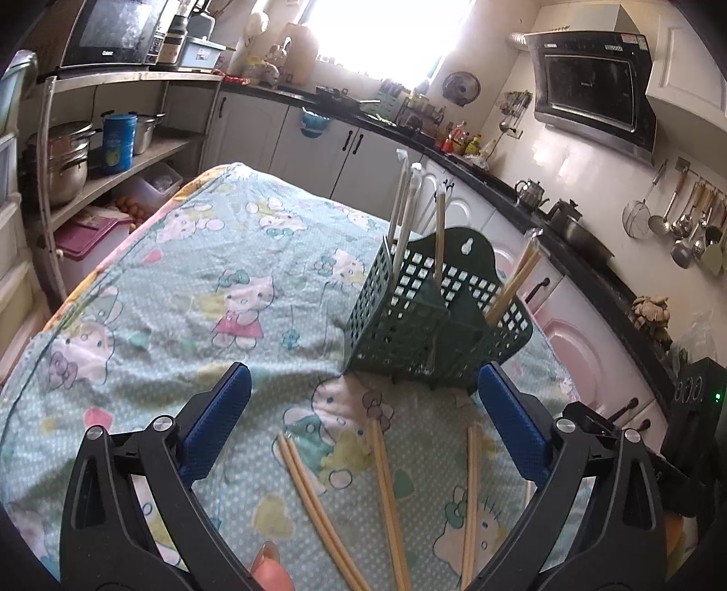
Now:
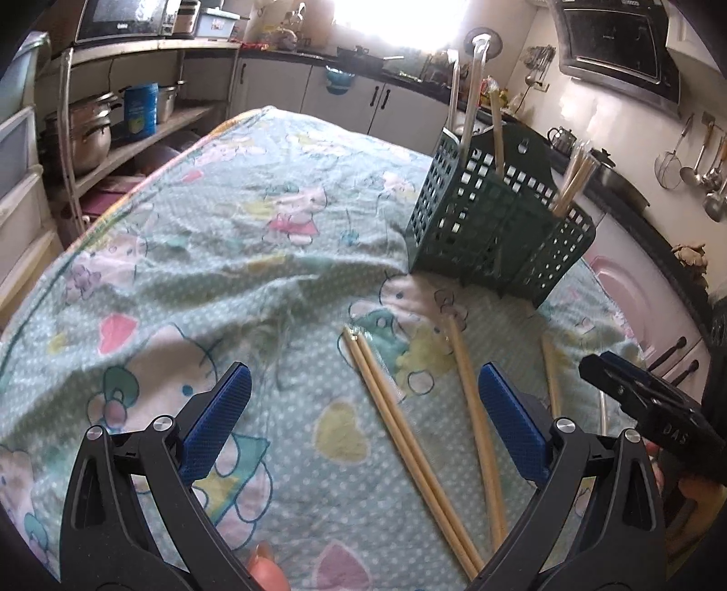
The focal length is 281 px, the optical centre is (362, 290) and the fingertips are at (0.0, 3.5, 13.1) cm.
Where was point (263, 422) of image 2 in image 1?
[215, 506]
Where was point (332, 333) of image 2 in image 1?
[268, 438]
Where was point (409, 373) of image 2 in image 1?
[331, 472]
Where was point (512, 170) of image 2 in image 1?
[453, 270]
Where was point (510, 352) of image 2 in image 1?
[431, 446]
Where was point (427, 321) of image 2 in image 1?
[352, 424]
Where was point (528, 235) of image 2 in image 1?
[460, 339]
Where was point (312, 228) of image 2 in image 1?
[257, 329]
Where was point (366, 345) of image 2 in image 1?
[295, 448]
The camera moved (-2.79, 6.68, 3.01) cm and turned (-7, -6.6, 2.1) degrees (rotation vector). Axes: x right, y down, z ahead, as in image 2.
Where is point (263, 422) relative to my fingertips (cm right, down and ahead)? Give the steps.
Same point in image 1: (215, 506)
Lens distortion: too large to triangulate
Depth ≈ 12.6 cm
Right of the camera ≈ -5.1 cm
Down from the camera ≈ 6.8 cm
From the fingertips = (right, down, depth) - fingertips = (-5.1, 6.8, 12.6) - (0.0, 3.5, 13.1) = (-5.1, 3.3, -0.5) cm
If I closed now, would that point be between the fingertips? no
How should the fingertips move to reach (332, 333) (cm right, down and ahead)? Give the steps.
Same point in image 1: (268, 438)
Lens distortion: too large to triangulate
Depth ≈ 17.9 cm
Right of the camera = (x - centre x) * depth / focal length = (332 - 362) * 17.9 / 281 = -1.9 cm
Down from the camera = (y - centre y) * depth / focal length = (333 - 290) * 17.9 / 281 = 2.7 cm
From the fingertips = (right, down, depth) - fingertips = (-1.9, 2.7, 17.9) - (0.0, 3.5, 13.1) = (-1.9, -0.8, 4.8) cm
If I closed now, would that point be between the fingertips? no
